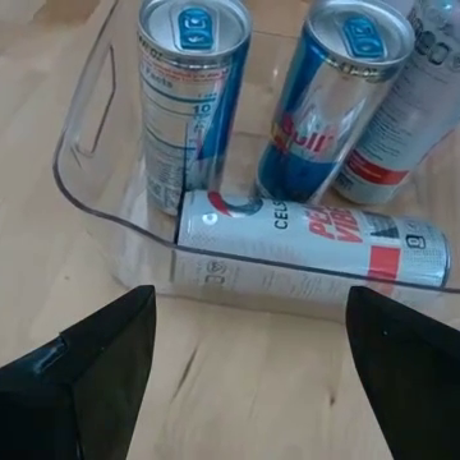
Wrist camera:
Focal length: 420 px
Given that the silver can at <194, 31> won't move, must the blue-topped can at <354, 46> go left or right to reach it?
left
Moving 0.07 m along the pointing direction, do the gripper's fingertips overshoot the blue-topped can at <354, 46>?
nope
Assess: does a 0.3 m forward motion of the gripper leave the fingertips short of the silver can at <194, 31>?
nope
